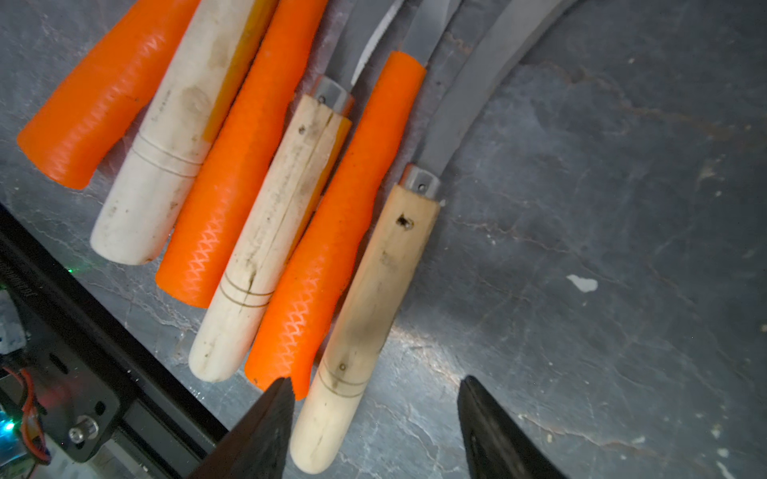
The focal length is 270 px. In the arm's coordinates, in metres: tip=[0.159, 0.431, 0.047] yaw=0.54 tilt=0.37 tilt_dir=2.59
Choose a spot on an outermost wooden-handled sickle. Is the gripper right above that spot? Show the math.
Outermost wooden-handled sickle: pixel (368, 299)
Going straight down, the gripper lands at: (391, 341)
Offset right in the image ≈ -0.006 m
Offset up in the image ≈ 0.027 m
Image right, in the arm's axes = (cos(yaw), sin(yaw)) = (cos(0.54), sin(0.54)) = (0.858, 0.514)
Image up, in the arm's axes = (-sin(yaw), cos(yaw)) = (-0.514, 0.858)
Move = offset right × image right + offset up × image up = -0.006 × (0.858, 0.514) + 0.027 × (-0.514, 0.858) = (-0.019, 0.020) m
New position = tip + move = (0.159, 0.431) + (-0.019, 0.020) = (0.140, 0.451) m
Length of the move = √((-0.019)² + 0.020²) = 0.028 m
Lined up (within 0.02 m)? 0.028 ≥ 0.02, so no
